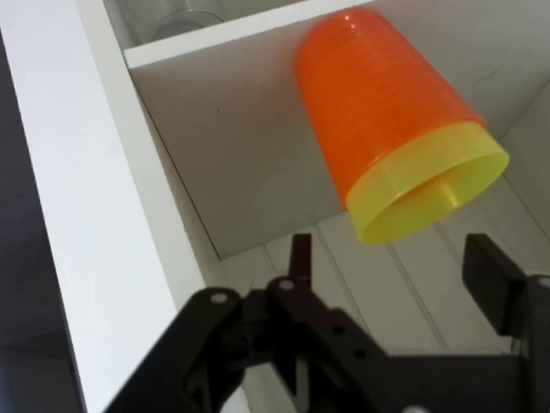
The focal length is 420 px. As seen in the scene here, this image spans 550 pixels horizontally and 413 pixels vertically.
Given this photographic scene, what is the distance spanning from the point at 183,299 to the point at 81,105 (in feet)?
1.68

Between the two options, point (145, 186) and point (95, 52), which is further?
point (95, 52)

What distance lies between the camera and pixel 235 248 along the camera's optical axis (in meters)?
0.44

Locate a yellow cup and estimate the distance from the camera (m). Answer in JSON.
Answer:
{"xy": [401, 186], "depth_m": 0.162}

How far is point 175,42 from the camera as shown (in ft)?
0.66

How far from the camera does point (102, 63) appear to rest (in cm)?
19.3

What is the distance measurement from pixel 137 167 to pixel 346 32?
0.11m

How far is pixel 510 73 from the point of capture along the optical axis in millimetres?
327

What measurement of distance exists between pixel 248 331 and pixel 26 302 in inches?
131.17

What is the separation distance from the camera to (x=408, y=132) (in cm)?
16.6

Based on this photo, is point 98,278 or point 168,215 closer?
point 168,215

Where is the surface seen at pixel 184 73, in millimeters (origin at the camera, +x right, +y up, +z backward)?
(-43, 64, -208)

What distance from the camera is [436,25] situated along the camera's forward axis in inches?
9.45

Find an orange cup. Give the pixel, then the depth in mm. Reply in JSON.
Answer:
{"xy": [381, 97], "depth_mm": 177}

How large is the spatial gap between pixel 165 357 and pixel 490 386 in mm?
69

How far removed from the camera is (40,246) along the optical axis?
8.579ft

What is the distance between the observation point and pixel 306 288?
4.75 inches

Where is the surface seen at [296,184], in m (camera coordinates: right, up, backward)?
(0.019, 0.019, -0.361)

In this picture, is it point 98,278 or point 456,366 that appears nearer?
point 456,366
